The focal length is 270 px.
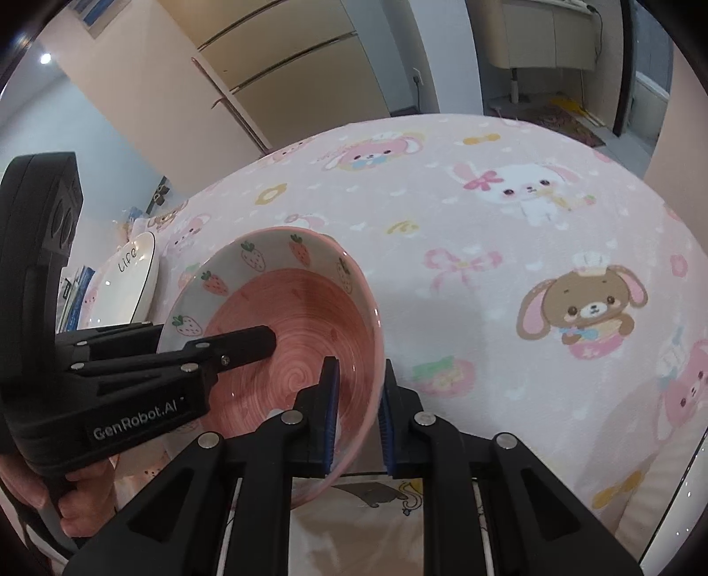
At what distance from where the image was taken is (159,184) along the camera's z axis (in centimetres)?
263.6

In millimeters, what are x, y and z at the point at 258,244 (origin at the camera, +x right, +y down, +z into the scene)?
(-46, -25, 126)

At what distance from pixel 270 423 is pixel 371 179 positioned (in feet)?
0.61

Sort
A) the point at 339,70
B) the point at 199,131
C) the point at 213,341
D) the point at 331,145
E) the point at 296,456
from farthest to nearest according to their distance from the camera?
the point at 199,131 → the point at 339,70 → the point at 331,145 → the point at 213,341 → the point at 296,456

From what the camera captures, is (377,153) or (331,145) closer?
(377,153)

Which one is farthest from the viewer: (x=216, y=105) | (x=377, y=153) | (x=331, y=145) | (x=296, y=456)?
(x=216, y=105)

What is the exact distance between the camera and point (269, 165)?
0.27 m

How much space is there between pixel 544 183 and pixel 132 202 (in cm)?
345.7

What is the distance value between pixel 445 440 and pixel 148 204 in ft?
11.80

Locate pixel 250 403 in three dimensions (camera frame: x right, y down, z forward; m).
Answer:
(-0.059, 0.062, 0.141)

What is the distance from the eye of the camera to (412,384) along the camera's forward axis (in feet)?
0.41

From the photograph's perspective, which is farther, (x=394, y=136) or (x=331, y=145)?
(x=331, y=145)

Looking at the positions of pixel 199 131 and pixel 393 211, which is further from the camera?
pixel 199 131

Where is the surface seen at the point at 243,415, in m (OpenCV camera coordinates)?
(-0.062, 0.068, 0.136)

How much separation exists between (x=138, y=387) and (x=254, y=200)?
224mm

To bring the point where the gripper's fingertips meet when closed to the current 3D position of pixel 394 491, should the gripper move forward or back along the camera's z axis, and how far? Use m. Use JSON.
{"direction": "back", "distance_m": 0.042}

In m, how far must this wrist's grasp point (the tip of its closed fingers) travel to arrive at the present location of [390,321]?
0.03

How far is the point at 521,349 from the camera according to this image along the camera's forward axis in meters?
0.11

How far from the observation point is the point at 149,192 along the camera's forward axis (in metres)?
2.46

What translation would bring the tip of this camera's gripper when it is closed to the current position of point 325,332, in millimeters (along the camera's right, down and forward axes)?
(-15, -18, 11)

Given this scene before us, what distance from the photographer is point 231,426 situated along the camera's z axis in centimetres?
12.9

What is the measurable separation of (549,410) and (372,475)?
0.286 ft

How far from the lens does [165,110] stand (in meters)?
1.00

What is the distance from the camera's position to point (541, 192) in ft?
0.47

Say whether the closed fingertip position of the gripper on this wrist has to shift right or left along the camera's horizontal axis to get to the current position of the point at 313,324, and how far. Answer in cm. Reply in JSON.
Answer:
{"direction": "left", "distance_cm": 2.2}

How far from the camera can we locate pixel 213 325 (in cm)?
13.9

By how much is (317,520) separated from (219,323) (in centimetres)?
11.9
